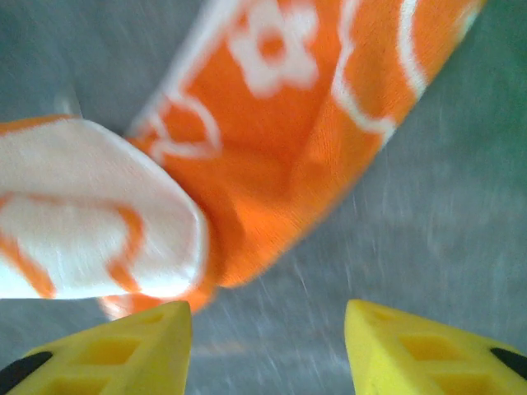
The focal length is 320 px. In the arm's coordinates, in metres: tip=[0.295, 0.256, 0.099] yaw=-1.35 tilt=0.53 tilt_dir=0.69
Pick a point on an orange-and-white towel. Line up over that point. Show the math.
Orange-and-white towel: at (284, 94)
Spot straight below the gripper: (306, 263)
Gap right in the picture ≈ -0.012 m
Gap up in the picture ≈ 0.090 m
Picture right, in the arm's axes = (cos(yaw), sin(yaw)) = (cos(-1.35), sin(-1.35)) = (0.219, -0.976)
Picture up, in the arm's axes = (-sin(yaw), cos(yaw)) = (0.976, 0.219)
Move = gap right × picture right + gap up × picture up = -0.012 × (0.219, -0.976) + 0.090 × (0.976, 0.219) = (0.085, 0.031) m
Goal = tip + move = (0.295, 0.256) + (0.085, 0.031) = (0.380, 0.287) m
Length of the move = √(0.085² + 0.031²) = 0.090 m
Lined up already (within 0.02 m)? 0.090 ≥ 0.02, so no
